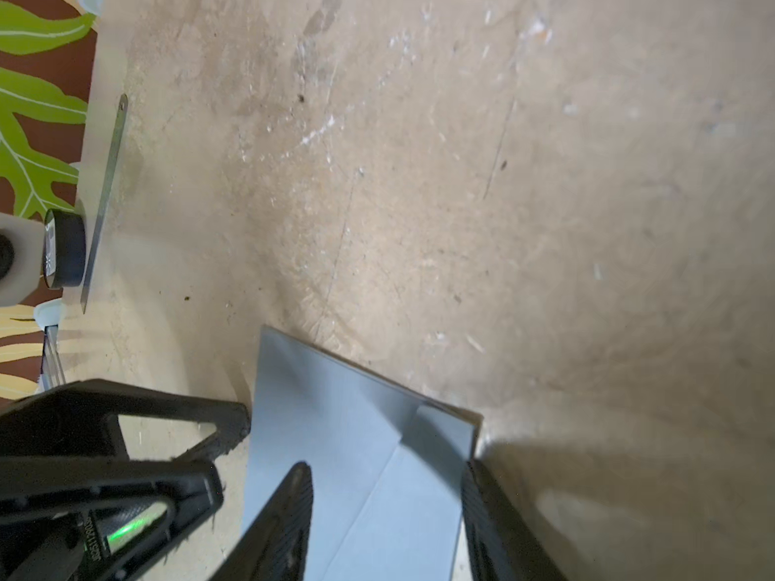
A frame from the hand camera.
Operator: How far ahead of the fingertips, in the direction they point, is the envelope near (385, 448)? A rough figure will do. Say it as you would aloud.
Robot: Two centimetres.
